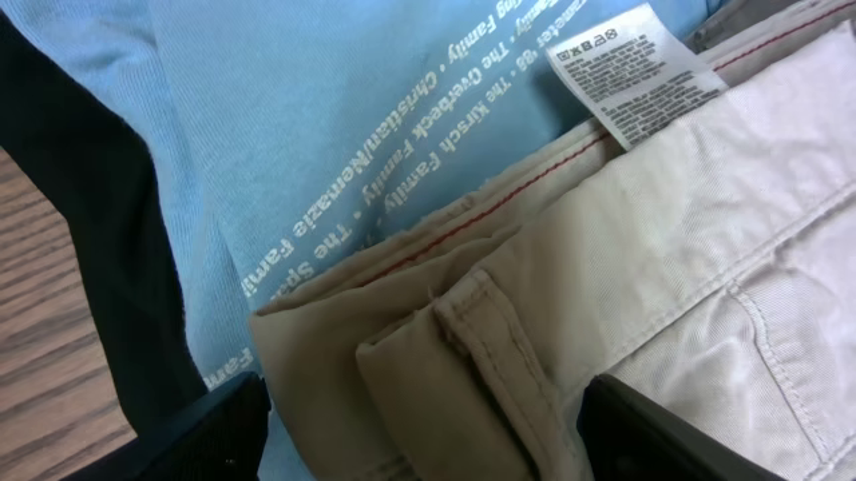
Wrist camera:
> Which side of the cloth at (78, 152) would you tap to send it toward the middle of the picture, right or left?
Left
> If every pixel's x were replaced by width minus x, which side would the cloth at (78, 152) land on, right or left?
Right
